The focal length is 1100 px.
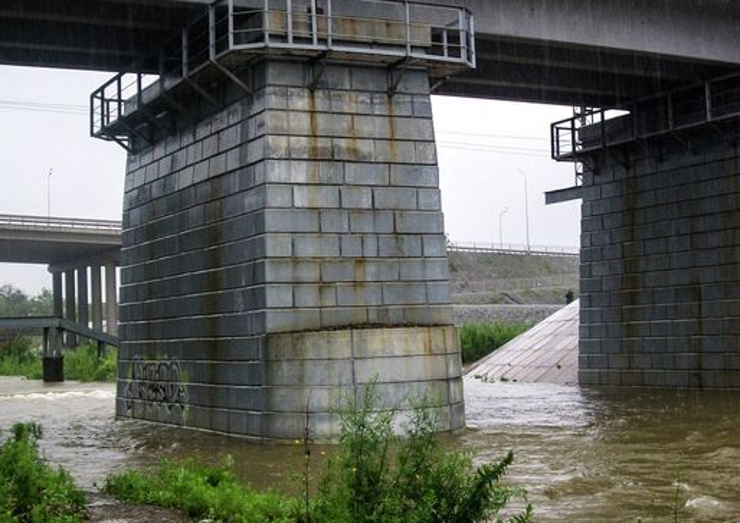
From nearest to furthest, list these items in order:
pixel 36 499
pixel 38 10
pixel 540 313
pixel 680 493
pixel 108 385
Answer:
1. pixel 36 499
2. pixel 680 493
3. pixel 38 10
4. pixel 108 385
5. pixel 540 313

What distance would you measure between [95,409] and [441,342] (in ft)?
49.8

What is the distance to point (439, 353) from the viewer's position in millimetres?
23485

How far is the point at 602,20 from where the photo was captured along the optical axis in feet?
99.1

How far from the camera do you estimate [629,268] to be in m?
38.5

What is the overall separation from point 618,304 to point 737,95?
28.8ft

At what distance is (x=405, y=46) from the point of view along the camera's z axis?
24647 mm

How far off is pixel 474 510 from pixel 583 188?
3183 centimetres

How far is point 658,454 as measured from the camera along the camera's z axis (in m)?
19.9

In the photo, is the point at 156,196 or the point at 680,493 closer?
the point at 680,493

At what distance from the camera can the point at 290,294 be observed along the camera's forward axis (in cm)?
2308

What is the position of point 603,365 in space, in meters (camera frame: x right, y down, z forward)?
(8.48, 3.76, 39.63)

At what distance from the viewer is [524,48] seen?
3101 cm

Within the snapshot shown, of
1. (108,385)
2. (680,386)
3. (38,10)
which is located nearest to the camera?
(38,10)

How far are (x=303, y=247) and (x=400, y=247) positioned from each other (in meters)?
2.26

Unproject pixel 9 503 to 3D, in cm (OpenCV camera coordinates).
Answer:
(-342, 229, 1055)

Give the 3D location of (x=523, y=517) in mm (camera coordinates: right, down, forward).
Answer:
(1328, 2217, 9517)

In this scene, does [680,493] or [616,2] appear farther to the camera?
[616,2]

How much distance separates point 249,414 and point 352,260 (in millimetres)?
3922

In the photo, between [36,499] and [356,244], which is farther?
[356,244]

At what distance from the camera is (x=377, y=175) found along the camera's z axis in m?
24.1

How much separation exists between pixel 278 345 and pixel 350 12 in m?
8.27

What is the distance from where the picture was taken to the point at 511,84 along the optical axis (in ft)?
112
